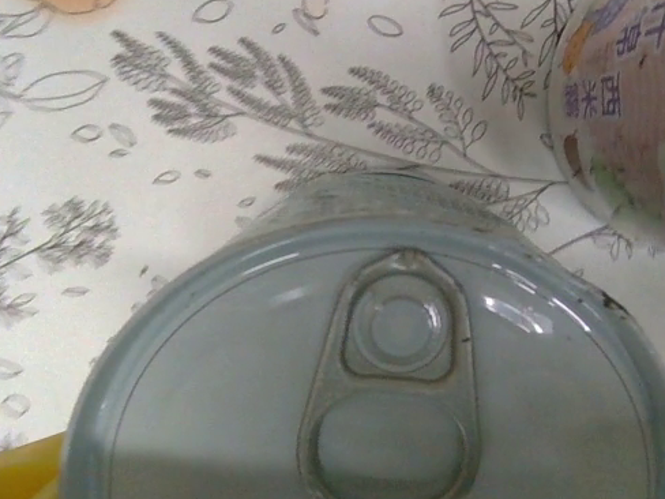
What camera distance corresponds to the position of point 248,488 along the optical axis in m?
0.07

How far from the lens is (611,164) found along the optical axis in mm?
93

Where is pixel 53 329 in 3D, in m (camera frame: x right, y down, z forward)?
(-0.072, 0.021, 0.144)

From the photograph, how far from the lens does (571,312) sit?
0.06 meters

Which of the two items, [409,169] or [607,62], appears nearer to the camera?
[607,62]

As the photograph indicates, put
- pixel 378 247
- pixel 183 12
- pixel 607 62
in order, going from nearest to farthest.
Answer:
pixel 378 247 < pixel 607 62 < pixel 183 12

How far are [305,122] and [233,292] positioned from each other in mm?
71

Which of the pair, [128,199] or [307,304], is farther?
[128,199]

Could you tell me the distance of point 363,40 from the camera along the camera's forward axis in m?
0.12

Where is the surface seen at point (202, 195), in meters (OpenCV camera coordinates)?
(-0.032, -0.013, 0.132)

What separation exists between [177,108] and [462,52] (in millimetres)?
68

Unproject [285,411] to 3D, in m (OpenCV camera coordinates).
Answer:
(-0.006, 0.020, 0.066)

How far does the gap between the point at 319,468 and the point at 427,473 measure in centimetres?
1.3

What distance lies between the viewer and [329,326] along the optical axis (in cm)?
6.4

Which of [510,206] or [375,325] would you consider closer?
[375,325]

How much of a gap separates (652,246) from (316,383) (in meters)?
0.10

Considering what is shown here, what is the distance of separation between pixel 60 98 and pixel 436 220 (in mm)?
107

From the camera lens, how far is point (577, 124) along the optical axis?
0.10 m

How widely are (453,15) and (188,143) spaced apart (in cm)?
6.9

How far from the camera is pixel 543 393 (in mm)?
64

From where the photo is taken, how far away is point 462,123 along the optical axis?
0.402 feet

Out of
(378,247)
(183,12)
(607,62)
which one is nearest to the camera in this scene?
(378,247)

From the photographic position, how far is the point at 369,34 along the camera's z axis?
0.12m
